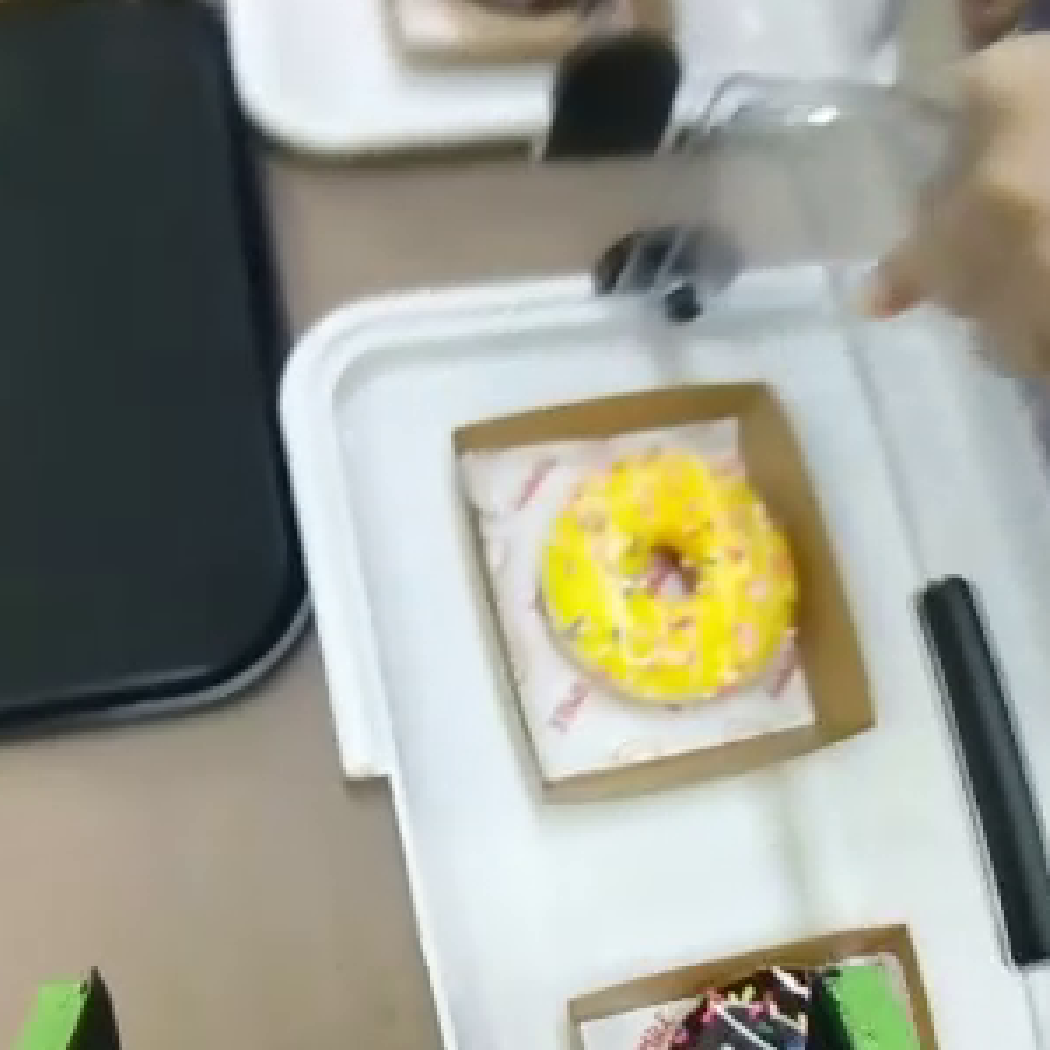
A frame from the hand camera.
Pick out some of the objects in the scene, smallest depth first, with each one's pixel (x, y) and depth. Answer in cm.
1. yellow donut: [670, 579]; 46.2 cm
2. brown cardboard box: [827, 645]; 46.6 cm

